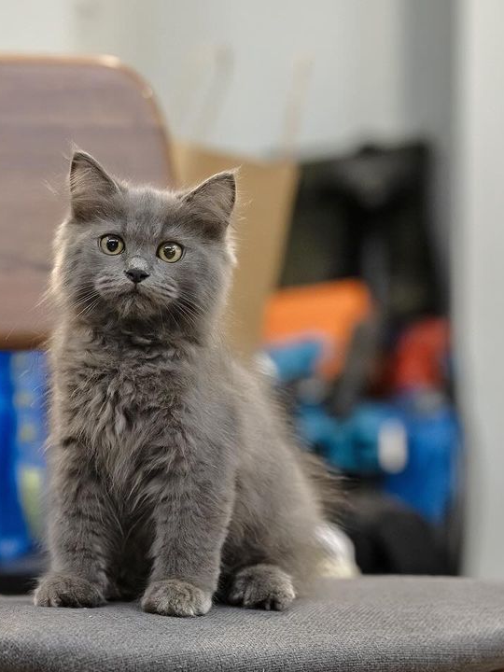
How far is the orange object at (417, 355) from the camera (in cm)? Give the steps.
Edge pixels: (423, 319), (423, 390)
Physical size ≈ 22.2 cm
Size in pixels = 390 − 319 = 71 px
Focal length ≈ 1110 px
Distance = focal length × physical size / size in pixels = 1110 × 22.2 / 71 = 347.1 cm
